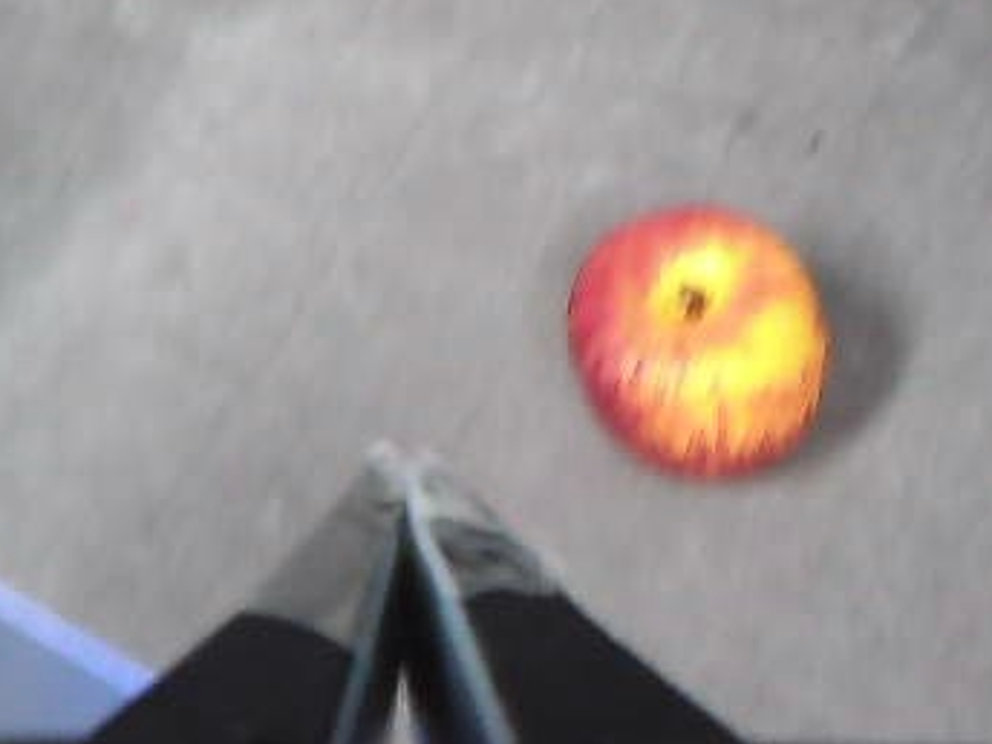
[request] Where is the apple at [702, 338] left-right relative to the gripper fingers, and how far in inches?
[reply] Right 3.0 inches
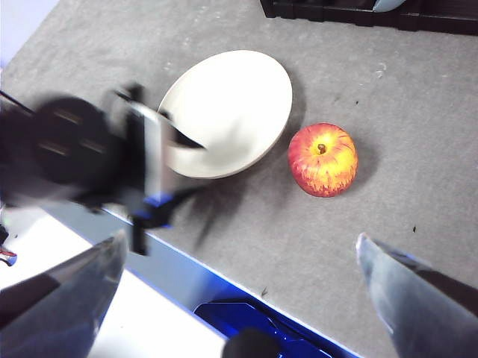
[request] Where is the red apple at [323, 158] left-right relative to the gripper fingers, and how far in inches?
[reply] Right 3.0 inches
